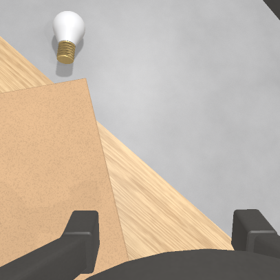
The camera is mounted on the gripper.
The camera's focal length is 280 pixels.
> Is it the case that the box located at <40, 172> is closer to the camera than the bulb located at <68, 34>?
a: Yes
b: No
a
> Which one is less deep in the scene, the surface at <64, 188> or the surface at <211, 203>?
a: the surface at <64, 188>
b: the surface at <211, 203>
a
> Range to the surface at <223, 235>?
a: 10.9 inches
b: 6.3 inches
a
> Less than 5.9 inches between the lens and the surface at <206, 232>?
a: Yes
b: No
b
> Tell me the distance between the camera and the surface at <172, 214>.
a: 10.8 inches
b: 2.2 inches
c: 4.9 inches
a
